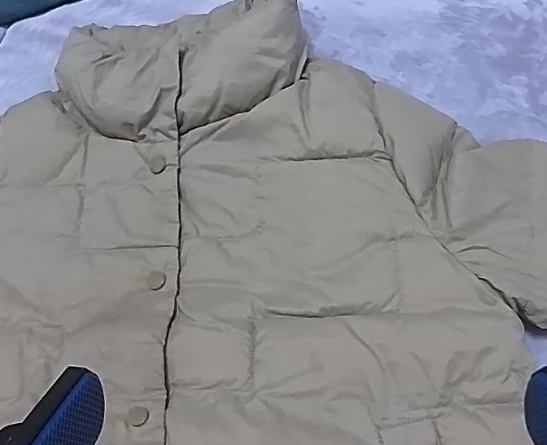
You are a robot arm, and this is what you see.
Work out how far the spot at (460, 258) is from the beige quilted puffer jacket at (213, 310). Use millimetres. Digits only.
179
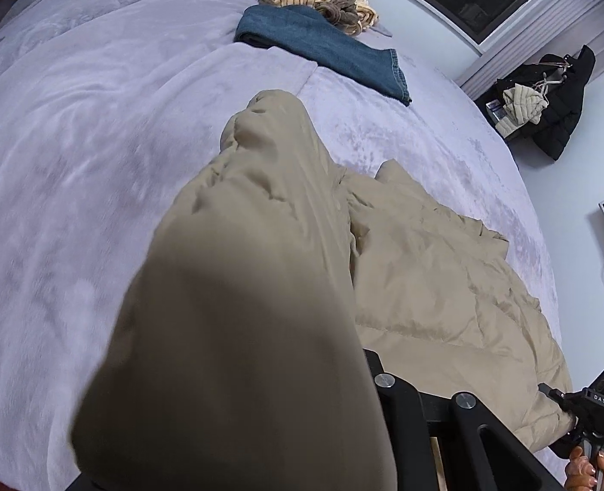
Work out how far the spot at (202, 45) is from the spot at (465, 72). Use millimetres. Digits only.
1875
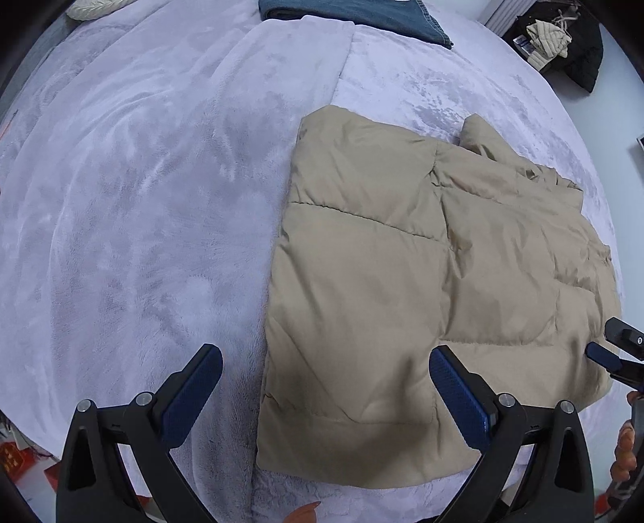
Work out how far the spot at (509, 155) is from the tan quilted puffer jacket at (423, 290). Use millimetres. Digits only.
242
